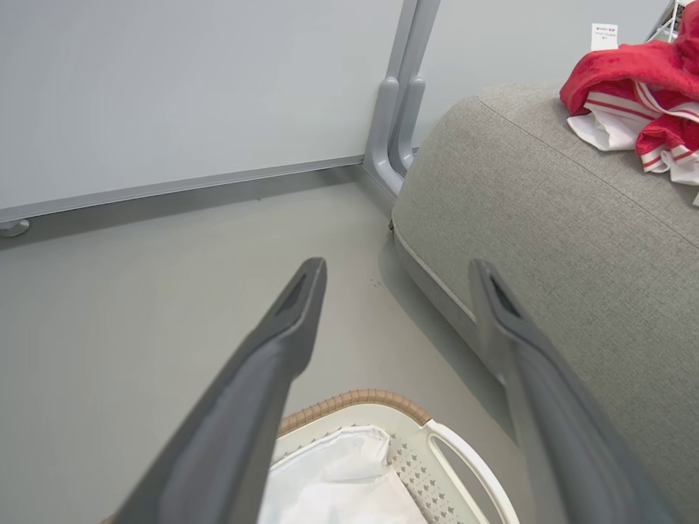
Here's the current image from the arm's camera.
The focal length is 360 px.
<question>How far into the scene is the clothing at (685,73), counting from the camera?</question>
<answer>It's roughly 28.1 centimeters from the lens.</answer>
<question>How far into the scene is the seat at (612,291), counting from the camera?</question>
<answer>It's roughly 30.0 centimeters from the lens.</answer>
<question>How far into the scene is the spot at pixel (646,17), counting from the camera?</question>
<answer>It's roughly 90.0 centimeters from the lens.</answer>
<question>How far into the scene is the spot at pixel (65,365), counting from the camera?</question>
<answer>It's roughly 44.4 centimeters from the lens.</answer>
